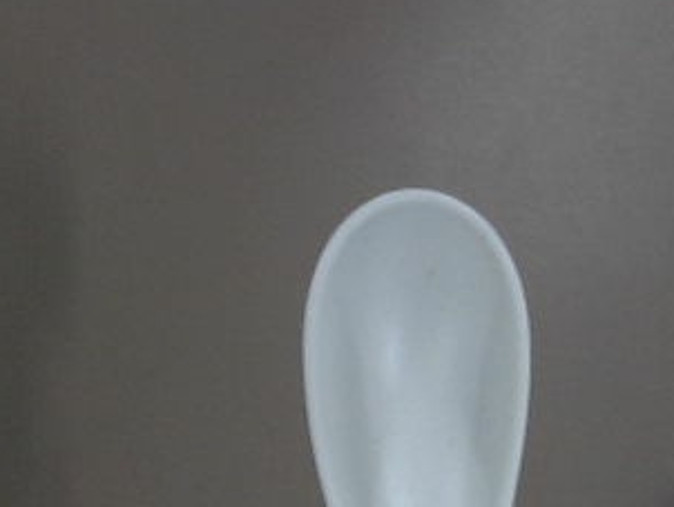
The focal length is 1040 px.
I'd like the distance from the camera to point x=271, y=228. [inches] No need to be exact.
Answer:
It's roughly 13 in from the lens.
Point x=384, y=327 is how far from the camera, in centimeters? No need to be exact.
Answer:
Estimated at 18 cm.
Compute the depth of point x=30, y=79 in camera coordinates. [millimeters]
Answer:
It's about 337 mm away.
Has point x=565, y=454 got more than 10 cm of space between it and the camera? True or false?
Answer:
true
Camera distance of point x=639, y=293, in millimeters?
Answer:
It's roughly 344 mm from the lens.
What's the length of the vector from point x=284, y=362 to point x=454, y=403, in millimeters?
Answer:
I'd say 145 mm.
